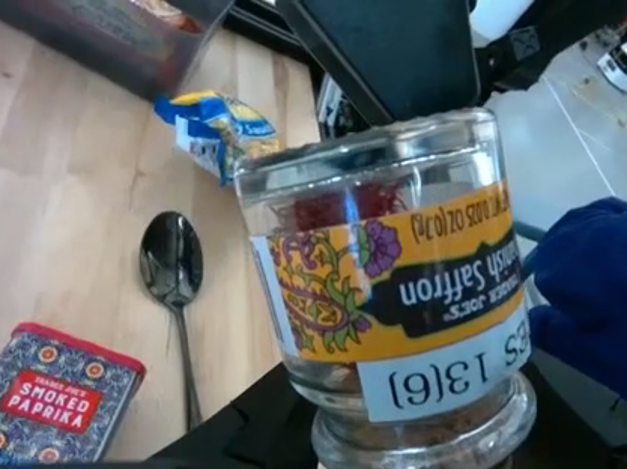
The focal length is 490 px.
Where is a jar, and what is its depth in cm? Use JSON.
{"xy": [375, 205], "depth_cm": 6.2}
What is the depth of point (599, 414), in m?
0.071
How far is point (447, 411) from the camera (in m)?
0.069
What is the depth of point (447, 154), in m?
0.064
